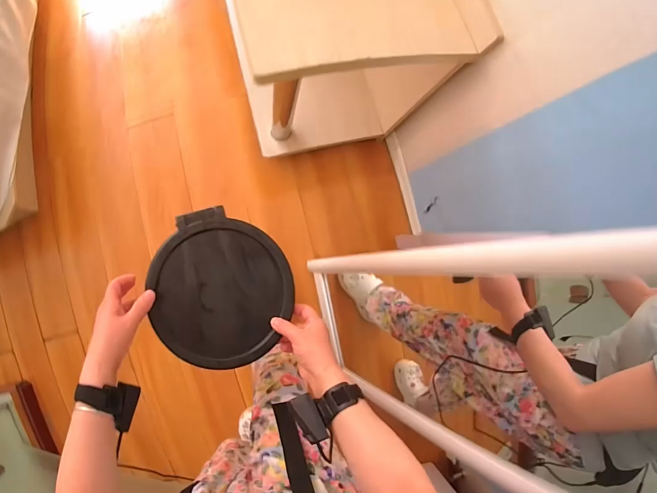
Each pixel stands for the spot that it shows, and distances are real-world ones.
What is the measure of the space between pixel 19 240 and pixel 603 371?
163.8 centimetres

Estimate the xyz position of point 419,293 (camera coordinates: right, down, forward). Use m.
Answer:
(0.315, 0.159, 1.269)

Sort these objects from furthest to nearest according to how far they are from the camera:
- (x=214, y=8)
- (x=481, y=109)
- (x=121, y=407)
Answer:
(x=214, y=8) → (x=481, y=109) → (x=121, y=407)

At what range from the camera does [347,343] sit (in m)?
1.190

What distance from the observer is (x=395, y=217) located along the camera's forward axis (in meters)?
1.210

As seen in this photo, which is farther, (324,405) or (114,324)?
(324,405)

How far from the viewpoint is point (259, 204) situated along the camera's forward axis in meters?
1.116

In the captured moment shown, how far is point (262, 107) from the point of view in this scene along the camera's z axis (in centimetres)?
105.0

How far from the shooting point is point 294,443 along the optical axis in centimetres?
51.6

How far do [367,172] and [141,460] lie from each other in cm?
122.3

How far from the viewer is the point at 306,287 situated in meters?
1.127

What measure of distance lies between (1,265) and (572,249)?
1659 millimetres

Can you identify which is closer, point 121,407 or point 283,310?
point 121,407

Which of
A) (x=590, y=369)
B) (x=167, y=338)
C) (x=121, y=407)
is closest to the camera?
(x=121, y=407)

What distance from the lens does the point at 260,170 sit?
1.117m

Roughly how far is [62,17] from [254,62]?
1149 mm

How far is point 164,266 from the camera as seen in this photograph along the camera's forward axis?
0.519 meters

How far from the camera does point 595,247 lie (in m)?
0.593

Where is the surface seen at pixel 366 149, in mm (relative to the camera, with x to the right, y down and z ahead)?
(125, -316, 1198)

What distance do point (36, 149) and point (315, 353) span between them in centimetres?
120.5

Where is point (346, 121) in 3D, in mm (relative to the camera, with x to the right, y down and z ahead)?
(54, -371, 1079)

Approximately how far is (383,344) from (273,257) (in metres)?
0.787

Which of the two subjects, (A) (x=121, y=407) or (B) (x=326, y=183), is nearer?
(A) (x=121, y=407)
